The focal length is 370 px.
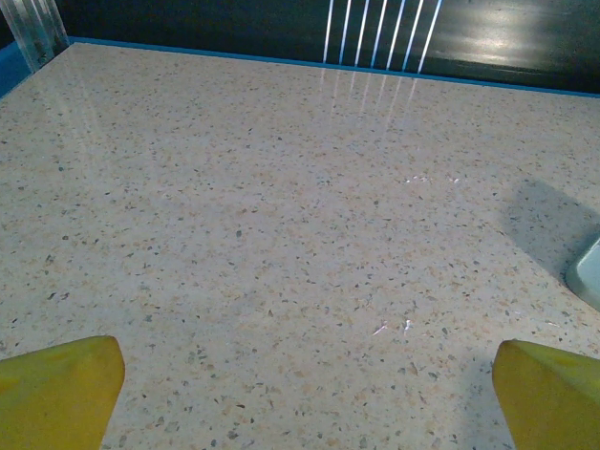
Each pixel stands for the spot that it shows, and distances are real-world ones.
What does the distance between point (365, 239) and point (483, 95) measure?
258 millimetres

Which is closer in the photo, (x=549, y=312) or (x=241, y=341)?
(x=241, y=341)

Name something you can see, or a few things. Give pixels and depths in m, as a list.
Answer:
- pale case (592, 272): 0.221 m

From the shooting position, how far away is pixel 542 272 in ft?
0.729

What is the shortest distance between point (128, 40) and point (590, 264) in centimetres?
50.6

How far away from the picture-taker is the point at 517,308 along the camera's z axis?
0.668 feet

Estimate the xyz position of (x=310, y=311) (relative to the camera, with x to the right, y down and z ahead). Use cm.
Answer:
(0.6, 4.5, 19.3)

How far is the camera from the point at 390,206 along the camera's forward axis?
0.831ft

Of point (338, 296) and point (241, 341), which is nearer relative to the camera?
point (241, 341)

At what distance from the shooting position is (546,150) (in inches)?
12.53

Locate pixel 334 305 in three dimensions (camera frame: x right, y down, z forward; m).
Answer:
(0.018, 0.042, 0.197)

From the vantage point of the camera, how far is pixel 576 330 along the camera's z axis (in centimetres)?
19.7

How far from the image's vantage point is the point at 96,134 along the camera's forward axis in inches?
11.41

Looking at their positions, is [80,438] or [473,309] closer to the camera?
[80,438]

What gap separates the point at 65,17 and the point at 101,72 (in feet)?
0.448

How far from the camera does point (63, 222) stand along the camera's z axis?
0.735 ft

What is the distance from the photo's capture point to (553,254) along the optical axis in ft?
0.766

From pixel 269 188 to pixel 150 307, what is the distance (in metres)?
0.111
